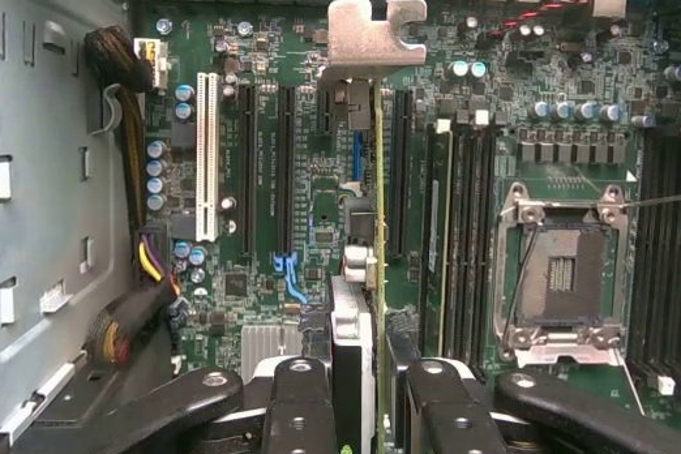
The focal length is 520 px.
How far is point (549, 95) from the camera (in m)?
0.282
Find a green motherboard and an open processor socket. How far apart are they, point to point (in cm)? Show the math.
Green motherboard: pixel (303, 206), depth: about 27.9 cm
Open processor socket: pixel (560, 270), depth: about 28.9 cm
Gap across the image: about 14.9 cm
Depth gap = 28.9 - 27.9 = 1.0 cm
Distance = sqrt(gap across the image^2 + depth gap^2) = sqrt(14.9^2 + 1.0^2) = 14.9 cm
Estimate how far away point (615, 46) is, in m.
0.283
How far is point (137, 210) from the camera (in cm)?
26.7
